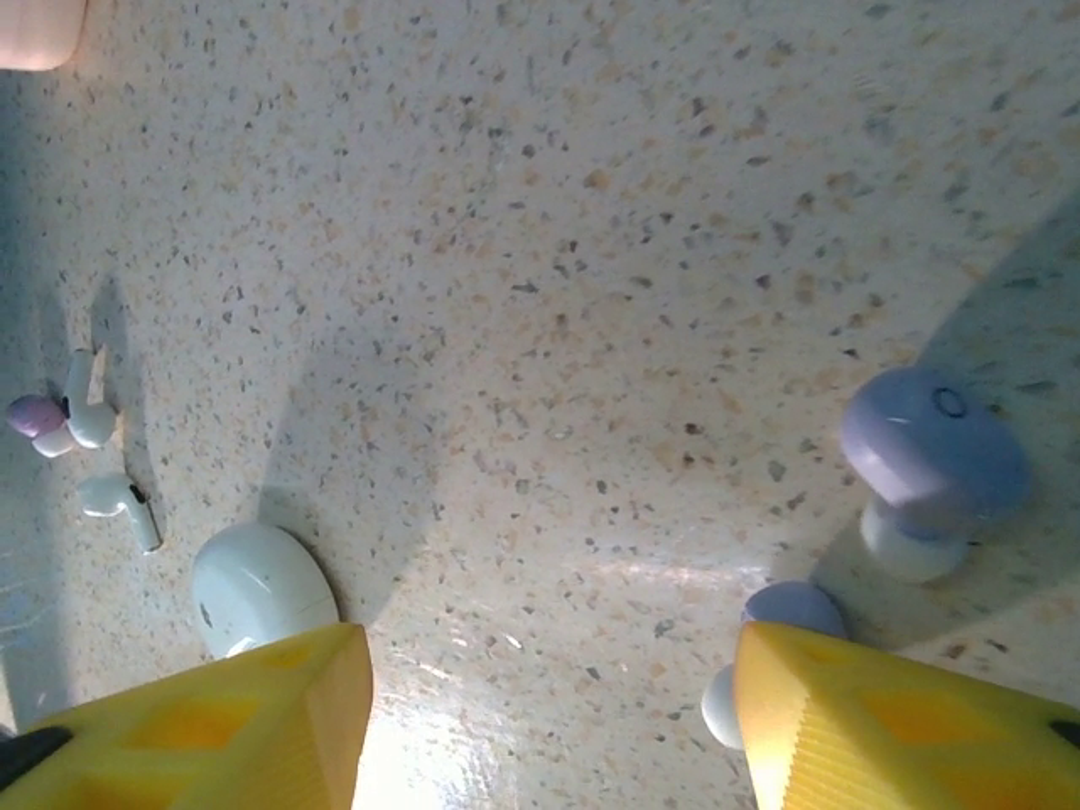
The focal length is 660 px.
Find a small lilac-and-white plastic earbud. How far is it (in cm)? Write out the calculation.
Position in the image: (942, 464)
Opposite edges: (852, 402), (976, 529)
Span in the image = √((976 - 852)² + (529 - 402)²) = 177 px
Real span ≈ 2.0 cm
Depth = focal length × real span / span in the image = 660 × 2.0 / 177 = 7.5 cm
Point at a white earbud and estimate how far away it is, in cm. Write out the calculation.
Position in the image: (107, 496)
Opposite edges: (84, 481), (156, 528)
Span in the image = √((156 - 84)² + (528 - 481)²) = 86 px
Real span ≈ 2.8 cm
Depth = focal length × real span / span in the image = 660 × 2.8 / 86 = 21.5 cm
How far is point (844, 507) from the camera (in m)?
0.095
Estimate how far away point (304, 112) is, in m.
0.138
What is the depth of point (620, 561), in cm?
12.0
